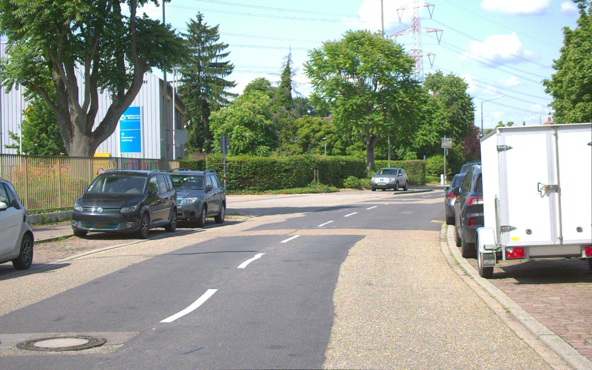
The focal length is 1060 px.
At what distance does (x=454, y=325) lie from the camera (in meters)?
10.6

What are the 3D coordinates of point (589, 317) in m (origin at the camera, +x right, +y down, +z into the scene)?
(3.15, 1.44, 11.28)

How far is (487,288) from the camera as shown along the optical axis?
558 inches

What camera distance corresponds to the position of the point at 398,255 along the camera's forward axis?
19712 millimetres

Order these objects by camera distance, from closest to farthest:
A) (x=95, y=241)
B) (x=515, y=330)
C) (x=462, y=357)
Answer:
(x=462, y=357)
(x=515, y=330)
(x=95, y=241)

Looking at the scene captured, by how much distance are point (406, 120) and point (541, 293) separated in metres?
66.7

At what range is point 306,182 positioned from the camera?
67645mm

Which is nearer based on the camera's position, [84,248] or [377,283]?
[377,283]

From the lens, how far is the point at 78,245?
23.5 meters

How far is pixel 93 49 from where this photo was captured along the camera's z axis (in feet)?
114

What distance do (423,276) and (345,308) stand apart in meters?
4.06

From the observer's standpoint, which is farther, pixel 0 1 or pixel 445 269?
pixel 0 1

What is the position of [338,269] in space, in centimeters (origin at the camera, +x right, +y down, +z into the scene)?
(69, 136, 1649)

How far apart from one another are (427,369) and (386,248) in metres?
13.3

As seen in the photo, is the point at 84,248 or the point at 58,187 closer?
the point at 84,248

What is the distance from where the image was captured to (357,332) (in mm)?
9955

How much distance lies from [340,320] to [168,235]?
55.7ft

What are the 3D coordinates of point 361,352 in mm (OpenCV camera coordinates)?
(567, 1427, 8863)

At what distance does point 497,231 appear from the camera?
1588 centimetres

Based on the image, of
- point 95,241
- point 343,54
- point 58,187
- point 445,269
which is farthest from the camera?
point 343,54

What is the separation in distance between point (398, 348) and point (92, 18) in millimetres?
26479

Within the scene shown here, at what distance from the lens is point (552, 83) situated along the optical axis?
4625 centimetres

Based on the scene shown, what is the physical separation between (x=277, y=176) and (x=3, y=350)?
57.5m
